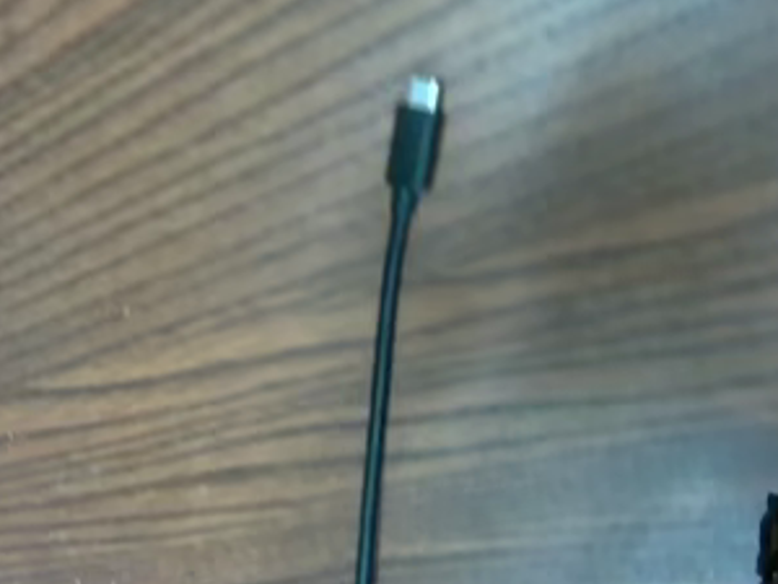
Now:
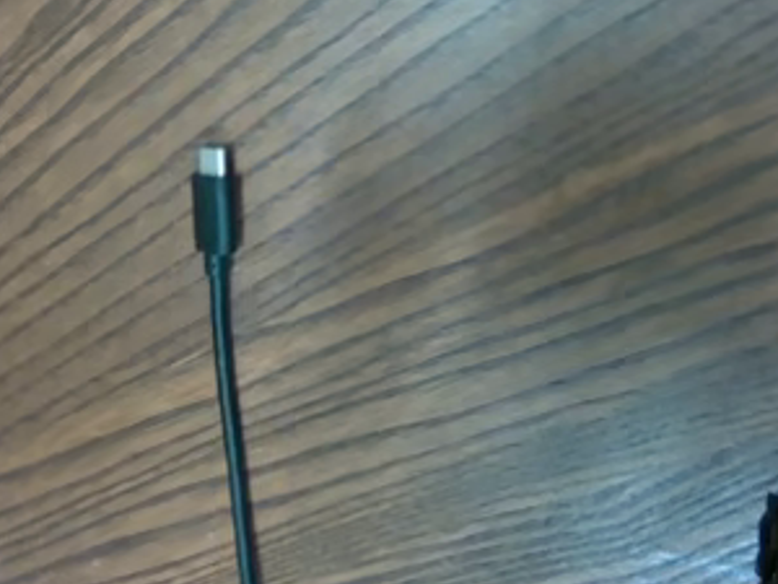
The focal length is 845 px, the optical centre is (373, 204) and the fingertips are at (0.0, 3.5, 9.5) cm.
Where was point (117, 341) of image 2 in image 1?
[275, 264]
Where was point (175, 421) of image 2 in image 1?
[318, 357]
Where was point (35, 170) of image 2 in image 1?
[221, 77]
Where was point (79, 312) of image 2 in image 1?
[239, 229]
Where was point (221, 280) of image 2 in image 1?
[405, 217]
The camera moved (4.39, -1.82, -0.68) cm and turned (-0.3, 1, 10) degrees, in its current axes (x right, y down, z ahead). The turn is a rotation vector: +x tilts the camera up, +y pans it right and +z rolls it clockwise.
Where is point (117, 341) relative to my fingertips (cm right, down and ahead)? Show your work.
Same point in image 1: (275, 264)
Lens distortion: small
Corrected for the turn = (275, 264) rotated by (0.3, -1, -10) degrees = (272, 277)
Parallax in x = 272 - 117 = 155 px
Pixels from centre = 272 - 373 = -101 px
Depth = (focal length * move right - pixels from centre * move ahead) / parallax = (845 * 4.39 - (-101) * (-0.68)) / 155 = (3709.55 - 68.68) / 155 = 3640.87 / 155 = 23.5 cm
Right of the camera = (x - centre x) * depth / focal length = (117 - 373) * 23.5 / 845 = -7.1 cm
Down from the camera = (y - centre y) * depth / focal length = (341 - 204) * 23.5 / 845 = 3.8 cm
From the fingertips = (right, down, depth) - fingertips = (-7.1, 3.8, 23.5) - (0.0, 3.5, 9.5) = (-7.1, 0.3, 14.0) cm
Would closing now pinch that exact spot? no
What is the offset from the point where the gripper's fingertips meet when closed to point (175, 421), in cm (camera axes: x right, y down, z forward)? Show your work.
Same point in image 1: (318, 357)
Lens distortion: small
Corrected for the turn = (318, 357) rotated by (0.3, -1, -10) degrees = (330, 361)
Parallax in x = 330 - 175 = 155 px
Pixels from centre = 330 - 373 = -43 px
Depth = (focal length * move right - pixels from centre * move ahead) / parallax = (845 * 4.39 - (-43) * (-0.68)) / 155 = (3709.55 - 29.24) / 155 = 3680.31 / 155 = 23.7 cm
Right of the camera = (x - centre x) * depth / focal length = (175 - 373) * 23.7 / 845 = -5.6 cm
Down from the camera = (y - centre y) * depth / focal length = (421 - 204) * 23.7 / 845 = 6.1 cm
From the fingertips = (right, down, depth) - fingertips = (-5.6, 6.1, 23.7) - (0.0, 3.5, 9.5) = (-5.6, 2.6, 14.2) cm
Would closing now pinch that exact spot? no
